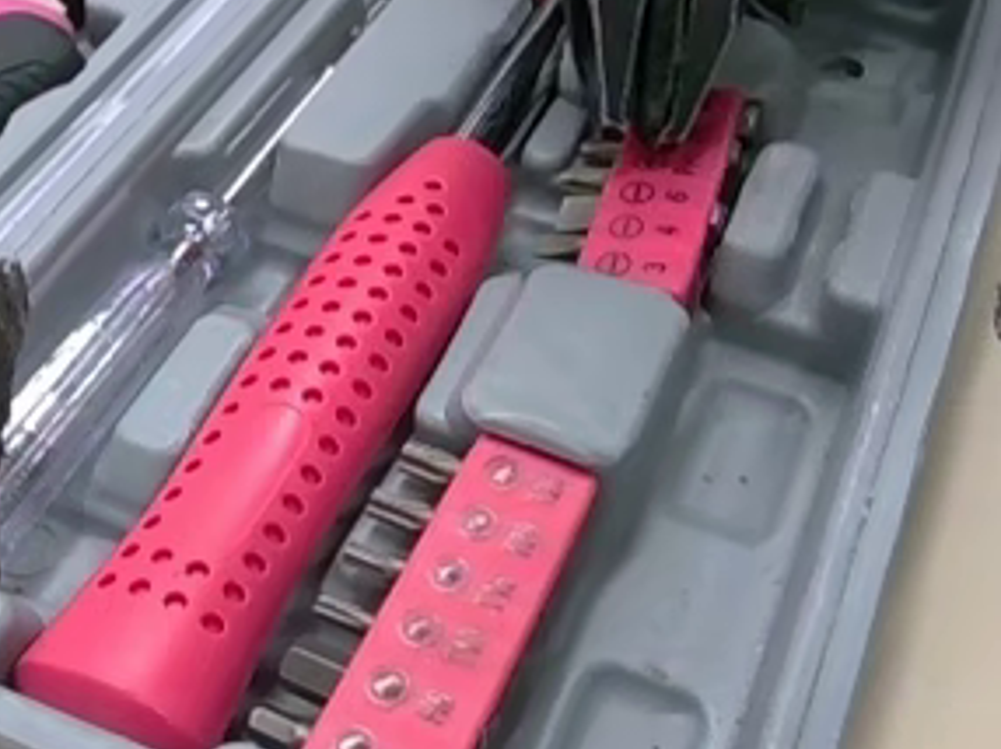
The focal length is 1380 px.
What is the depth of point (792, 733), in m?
0.137
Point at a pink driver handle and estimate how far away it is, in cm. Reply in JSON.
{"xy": [278, 428], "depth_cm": 15.7}
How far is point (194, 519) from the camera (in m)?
0.148
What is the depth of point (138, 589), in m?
0.142
